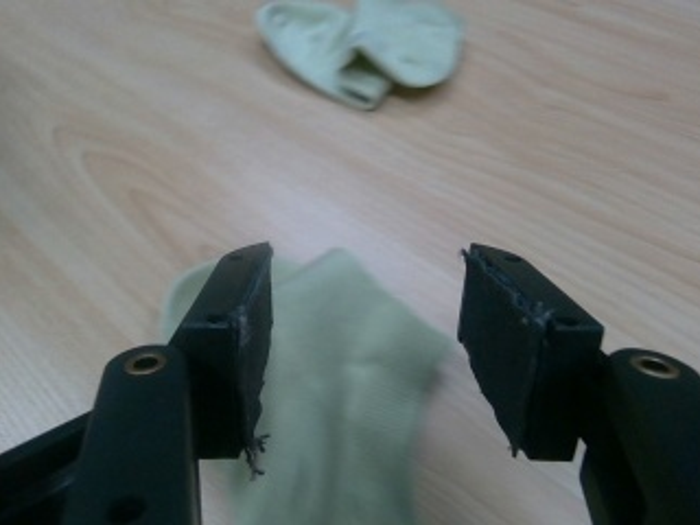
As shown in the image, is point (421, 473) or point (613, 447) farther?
point (421, 473)

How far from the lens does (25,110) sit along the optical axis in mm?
245

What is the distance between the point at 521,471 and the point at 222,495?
0.094 metres

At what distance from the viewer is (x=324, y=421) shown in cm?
14.2

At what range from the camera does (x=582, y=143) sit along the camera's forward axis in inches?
9.53

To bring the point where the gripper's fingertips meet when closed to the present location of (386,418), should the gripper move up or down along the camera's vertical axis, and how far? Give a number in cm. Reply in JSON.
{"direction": "down", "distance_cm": 4.4}

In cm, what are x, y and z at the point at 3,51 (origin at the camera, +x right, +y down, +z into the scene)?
(-21.1, -12.9, 27.4)

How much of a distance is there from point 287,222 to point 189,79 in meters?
0.120

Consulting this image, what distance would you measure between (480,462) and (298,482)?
6.2 centimetres

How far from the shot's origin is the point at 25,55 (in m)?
0.272

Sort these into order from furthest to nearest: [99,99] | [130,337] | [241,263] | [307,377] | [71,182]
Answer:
[99,99], [71,182], [130,337], [307,377], [241,263]

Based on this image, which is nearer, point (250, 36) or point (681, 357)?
point (681, 357)

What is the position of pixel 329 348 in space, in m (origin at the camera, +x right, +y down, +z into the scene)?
(-0.007, 0.027, 0.149)

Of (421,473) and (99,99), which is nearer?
(421,473)

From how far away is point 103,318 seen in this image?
0.179 m

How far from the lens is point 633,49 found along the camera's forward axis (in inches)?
11.37

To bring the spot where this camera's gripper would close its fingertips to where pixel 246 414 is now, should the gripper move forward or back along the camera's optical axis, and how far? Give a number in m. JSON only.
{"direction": "back", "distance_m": 0.041}

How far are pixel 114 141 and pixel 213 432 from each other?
0.209 metres

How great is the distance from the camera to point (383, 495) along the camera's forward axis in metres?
0.147

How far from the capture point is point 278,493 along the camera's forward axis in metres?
0.129

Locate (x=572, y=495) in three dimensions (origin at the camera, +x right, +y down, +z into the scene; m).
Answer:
(0.069, 0.073, 0.152)

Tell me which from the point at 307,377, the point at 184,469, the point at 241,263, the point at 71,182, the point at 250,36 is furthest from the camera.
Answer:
the point at 250,36

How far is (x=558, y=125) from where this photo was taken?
0.249 m

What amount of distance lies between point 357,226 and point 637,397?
15.1cm

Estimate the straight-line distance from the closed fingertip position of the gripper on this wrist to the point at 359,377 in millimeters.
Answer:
57

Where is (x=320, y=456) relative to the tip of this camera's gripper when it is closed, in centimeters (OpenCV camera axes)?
(-1.0, 4.8, 2.5)

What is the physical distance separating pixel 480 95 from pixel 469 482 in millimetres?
197
